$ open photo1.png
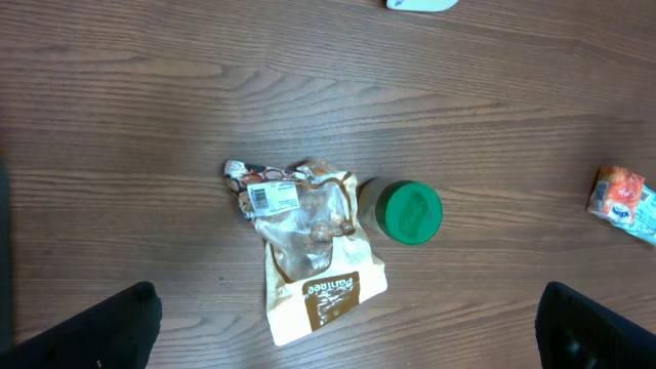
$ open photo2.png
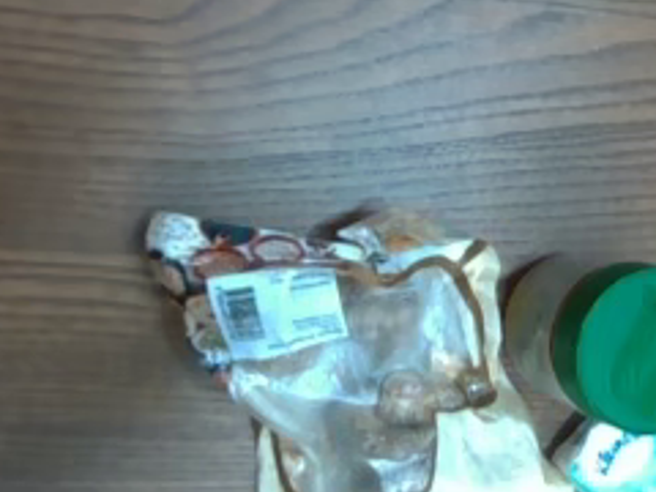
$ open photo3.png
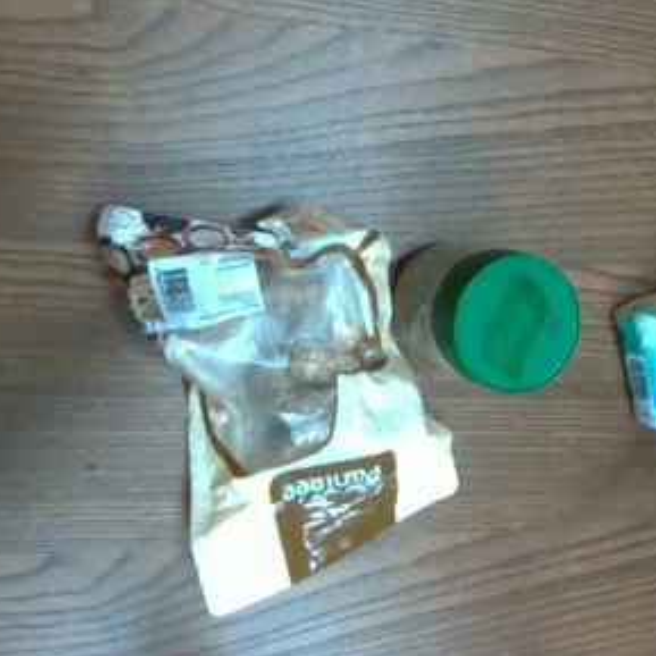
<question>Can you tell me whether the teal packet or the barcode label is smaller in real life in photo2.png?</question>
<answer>the barcode label</answer>
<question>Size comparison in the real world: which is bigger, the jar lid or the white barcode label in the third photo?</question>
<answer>the jar lid</answer>
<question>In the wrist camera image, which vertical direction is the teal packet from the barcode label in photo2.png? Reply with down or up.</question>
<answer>down</answer>
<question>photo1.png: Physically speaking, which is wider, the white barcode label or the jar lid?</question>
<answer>the jar lid</answer>
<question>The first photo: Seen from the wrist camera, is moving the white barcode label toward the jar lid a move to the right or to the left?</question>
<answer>right</answer>
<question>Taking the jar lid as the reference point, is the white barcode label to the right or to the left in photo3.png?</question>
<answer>left</answer>
